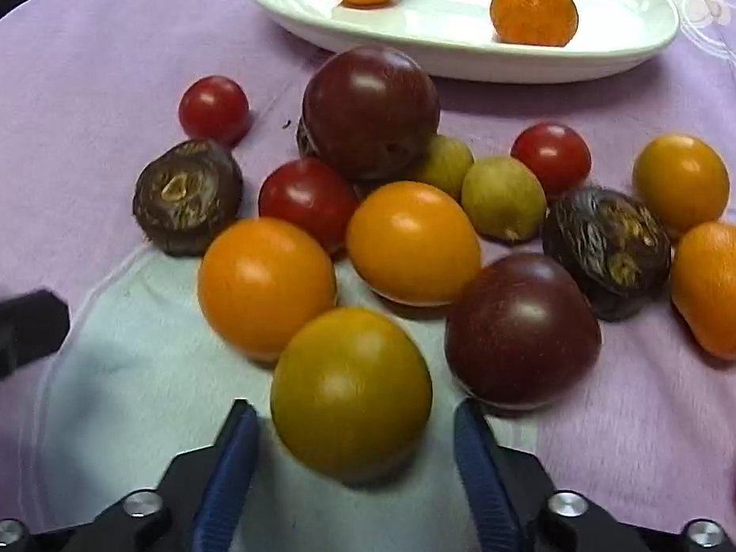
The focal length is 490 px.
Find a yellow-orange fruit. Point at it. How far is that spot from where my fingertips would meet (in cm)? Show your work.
Where the fingertips would meet: pixel (360, 422), depth ≈ 12.9 cm
Yellow-orange fruit: pixel (350, 392), depth ≈ 10.1 cm
Forward = object depth - fingertip depth = 10.1 - 12.9 = -2.8 cm
Right of the fingertips ≈ -0.2 cm
Down from the fingertips ≈ -1.5 cm
Straight-line distance = sqrt(forward^2 + right^2 + down^2) = sqrt((-2.8)^2 + (-0.2)^2 + (-1.5)^2) = 3.2 cm
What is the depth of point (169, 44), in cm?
26.1
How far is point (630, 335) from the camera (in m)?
0.135
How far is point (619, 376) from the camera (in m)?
0.128
